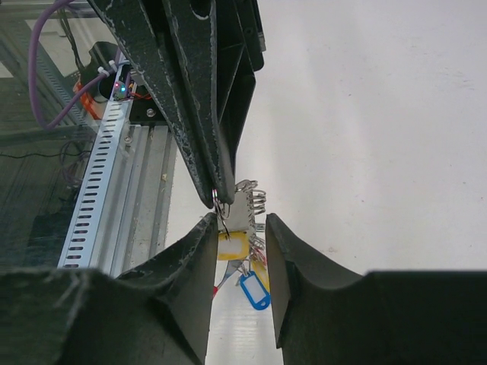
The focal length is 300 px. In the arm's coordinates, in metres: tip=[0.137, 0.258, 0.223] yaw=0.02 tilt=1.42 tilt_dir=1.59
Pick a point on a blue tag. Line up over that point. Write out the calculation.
Blue tag: pixel (254, 289)
Spot straight below the gripper: (246, 295)
Offset right in the picture ≈ 0.009 m
Offset up in the picture ≈ 0.007 m
Picture right, in the arm's axes = (cos(yaw), sin(yaw)) = (cos(0.02), sin(0.02)) = (1.000, 0.020)
Picture up, in the arm's axes = (-sin(yaw), cos(yaw)) = (-0.020, 1.000)
Move = offset right × picture right + offset up × picture up = 0.009 × (1.000, 0.020) + 0.007 × (-0.020, 1.000) = (0.009, 0.007) m
New position = tip + move = (0.137, 0.258) + (0.009, 0.007) = (0.146, 0.265) m
Distance to move = √(0.009² + 0.007²) = 0.011 m
Already lined up (within 0.02 m)? 0.011 < 0.02, so yes
